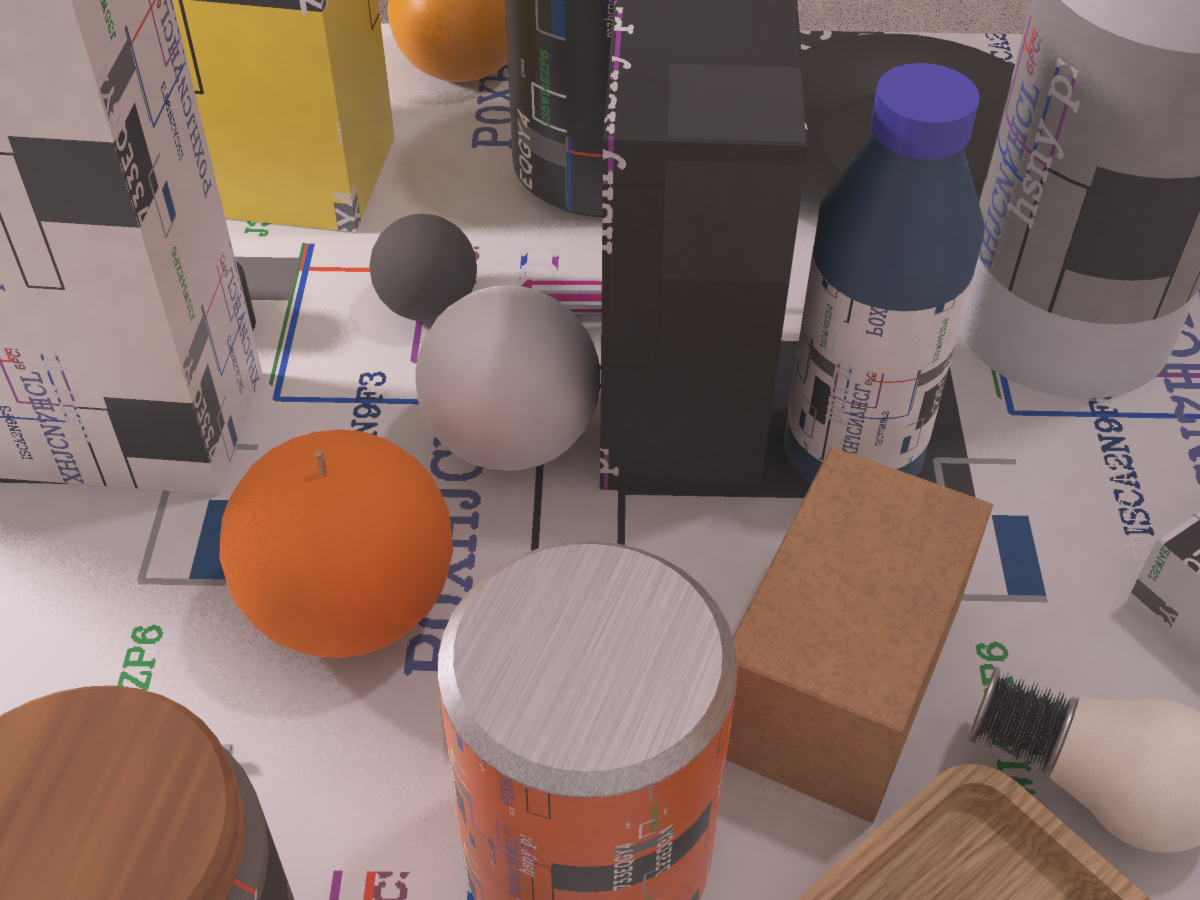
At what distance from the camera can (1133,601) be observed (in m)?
0.49

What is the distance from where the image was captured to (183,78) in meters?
0.46

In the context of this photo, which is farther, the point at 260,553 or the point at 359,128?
the point at 359,128

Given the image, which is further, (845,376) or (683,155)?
(845,376)

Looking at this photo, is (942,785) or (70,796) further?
(942,785)

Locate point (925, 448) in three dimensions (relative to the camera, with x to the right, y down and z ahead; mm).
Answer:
(119, -1, 526)

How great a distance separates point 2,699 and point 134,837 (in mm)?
185

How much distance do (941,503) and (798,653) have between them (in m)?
0.07

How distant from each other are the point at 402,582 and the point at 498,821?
0.11 meters

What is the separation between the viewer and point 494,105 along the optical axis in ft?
2.25

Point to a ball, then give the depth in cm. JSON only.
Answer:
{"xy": [507, 378], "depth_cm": 48.7}

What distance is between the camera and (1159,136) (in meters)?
0.47

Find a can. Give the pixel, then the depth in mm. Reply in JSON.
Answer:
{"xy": [587, 725], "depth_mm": 339}

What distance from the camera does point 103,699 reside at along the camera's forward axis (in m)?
0.33

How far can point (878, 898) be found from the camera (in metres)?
0.42

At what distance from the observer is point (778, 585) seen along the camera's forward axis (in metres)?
0.43

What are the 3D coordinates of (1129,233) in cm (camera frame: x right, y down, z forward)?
(18.4, -7.5, 50.0)

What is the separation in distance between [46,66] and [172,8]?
0.07 meters

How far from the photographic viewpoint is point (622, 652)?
353mm
